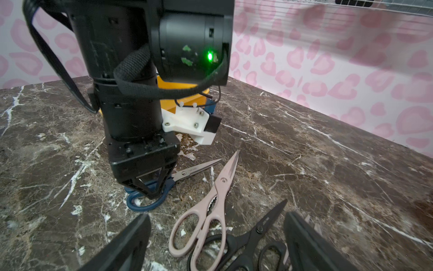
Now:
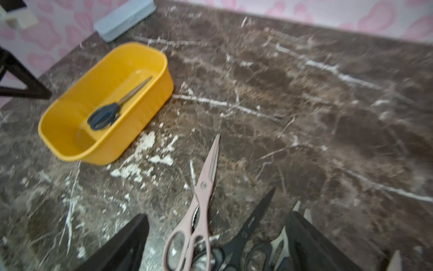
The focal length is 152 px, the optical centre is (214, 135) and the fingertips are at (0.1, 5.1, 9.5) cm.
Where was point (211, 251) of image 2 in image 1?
[226, 237]
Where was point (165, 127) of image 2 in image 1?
[192, 134]
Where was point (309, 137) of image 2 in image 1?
[313, 171]
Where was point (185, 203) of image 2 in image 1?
[201, 192]
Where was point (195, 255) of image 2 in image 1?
[207, 238]
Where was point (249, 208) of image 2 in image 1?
[263, 211]
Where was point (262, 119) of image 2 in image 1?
[275, 150]
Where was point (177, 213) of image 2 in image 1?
[192, 199]
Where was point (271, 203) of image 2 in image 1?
[283, 211]
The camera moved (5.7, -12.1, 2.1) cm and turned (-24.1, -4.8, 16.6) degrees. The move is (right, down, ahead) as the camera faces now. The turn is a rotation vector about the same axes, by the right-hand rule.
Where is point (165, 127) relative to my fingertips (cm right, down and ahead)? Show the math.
Same point in image 1: (192, 134)
Lens distortion: small
Without the rotation = (192, 134) rotated by (24.1, 4.8, -16.6) degrees = (194, 72)
Shift in y = 72 − 127 = -55 px
Pixels from centre = 72 − 135 = -63 px
Depth = (focal length × move down − pixels from centre × move ahead) ÷ shift = (152 × (-12.1) − (-63) × 2.1) ÷ (-55) = (-1839.2 − (-132.3)) ÷ (-55) = -1706.9 ÷ (-55) = 31.0 cm
Right of the camera ≈ -10.1 cm
Down from the camera ≈ -1.5 cm
From the fingertips = (right, down, depth) − fingertips = (-10.1, -1.5, 31.0) − (0.1, 5.1, 9.5) = (-10.2, -6.6, 21.5) cm
Between the fingers? no
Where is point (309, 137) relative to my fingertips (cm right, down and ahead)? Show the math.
Same point in image 1: (313, 171)
Lens distortion: small
Without the rotation = (313, 171) rotated by (24.1, 4.8, -16.6) degrees = (333, 72)
Shift in y = 72 − 137 = -65 px
Pixels from centre = 72 − 135 = -63 px
Depth = (focal length × move down − pixels from centre × move ahead) ÷ shift = (152 × (-12.1) − (-63) × 2.1) ÷ (-65) = (-1839.2 − (-132.3)) ÷ (-65) = -1706.9 ÷ (-65) = 26.3 cm
Right of the camera = (x − centre x) × depth ÷ focal length = (309 − 214) × 26.3 ÷ 152 = 16.4 cm
Down from the camera = (y − centre y) × depth ÷ focal length = (137 − 135) × 26.3 ÷ 152 = 0.3 cm
From the fingertips = (right, down, depth) − fingertips = (16.4, 0.3, 26.3) − (0.1, 5.1, 9.5) = (16.3, -4.8, 16.8) cm
Between the fingers? no
